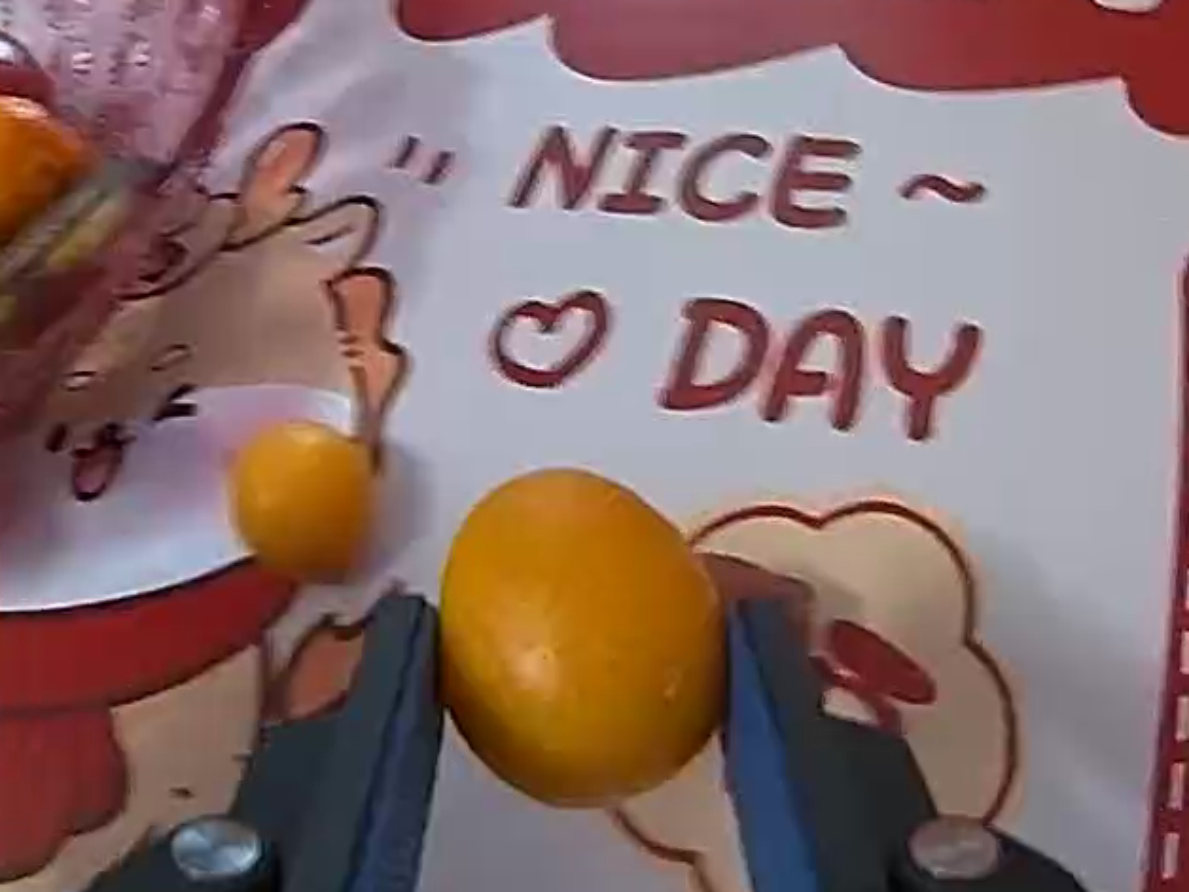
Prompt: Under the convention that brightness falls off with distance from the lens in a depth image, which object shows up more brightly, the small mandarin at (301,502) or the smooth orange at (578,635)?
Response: the smooth orange

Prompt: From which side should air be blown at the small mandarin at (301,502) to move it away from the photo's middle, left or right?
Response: right

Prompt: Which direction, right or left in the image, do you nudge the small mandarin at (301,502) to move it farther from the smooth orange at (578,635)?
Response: left

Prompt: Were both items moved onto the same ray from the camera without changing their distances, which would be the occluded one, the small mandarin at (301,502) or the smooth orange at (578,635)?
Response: the small mandarin

